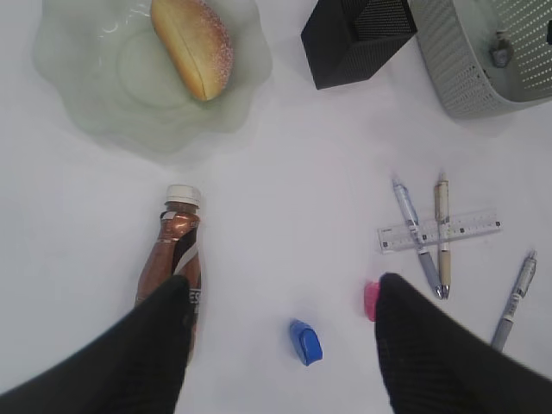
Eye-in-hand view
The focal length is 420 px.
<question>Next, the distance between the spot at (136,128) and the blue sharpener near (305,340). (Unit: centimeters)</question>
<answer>27.3 centimetres</answer>
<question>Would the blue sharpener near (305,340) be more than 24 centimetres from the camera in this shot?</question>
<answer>Yes</answer>
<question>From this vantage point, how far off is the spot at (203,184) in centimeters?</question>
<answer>45.1 centimetres</answer>
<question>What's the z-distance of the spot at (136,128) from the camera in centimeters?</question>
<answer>44.2 centimetres</answer>
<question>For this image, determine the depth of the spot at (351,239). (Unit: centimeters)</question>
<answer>47.6 centimetres</answer>
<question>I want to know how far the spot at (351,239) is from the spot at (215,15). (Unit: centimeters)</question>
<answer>27.6 centimetres</answer>
